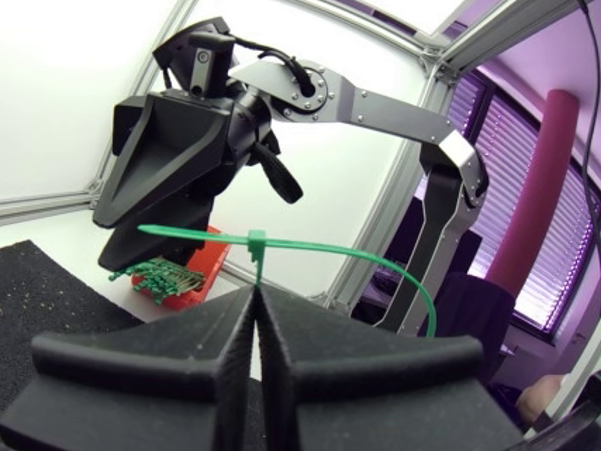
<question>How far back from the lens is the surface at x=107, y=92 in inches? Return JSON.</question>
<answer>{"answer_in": 25.0}</answer>
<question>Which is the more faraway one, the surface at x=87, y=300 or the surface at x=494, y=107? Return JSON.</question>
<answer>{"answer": "surface at x=494, y=107"}</answer>
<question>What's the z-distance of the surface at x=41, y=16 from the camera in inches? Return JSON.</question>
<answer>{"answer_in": 12.5}</answer>
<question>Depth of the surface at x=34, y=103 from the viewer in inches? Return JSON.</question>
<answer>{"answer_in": 16.4}</answer>
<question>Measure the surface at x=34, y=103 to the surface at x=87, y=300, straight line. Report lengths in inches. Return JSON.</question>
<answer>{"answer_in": 15.6}</answer>
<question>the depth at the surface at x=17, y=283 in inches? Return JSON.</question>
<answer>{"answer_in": 12.4}</answer>
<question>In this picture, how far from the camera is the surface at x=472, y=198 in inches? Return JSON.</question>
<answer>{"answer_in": 15.4}</answer>
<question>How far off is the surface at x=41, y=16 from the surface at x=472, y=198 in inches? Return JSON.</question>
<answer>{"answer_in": 29.2}</answer>
